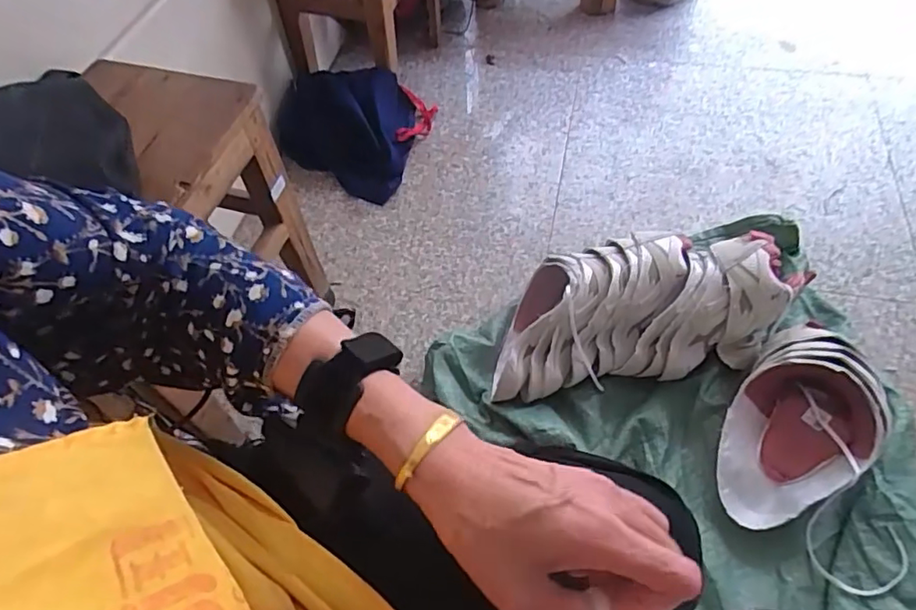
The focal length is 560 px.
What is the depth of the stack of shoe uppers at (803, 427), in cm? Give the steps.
Edges: (796, 325), (796, 517)
True span ≈ 25.2 cm
Apparent span = 517 − 325 = 192 px
Depth = focal length × true span ÷ apparent span = 560 × 25.2 ÷ 192 = 73.5 cm
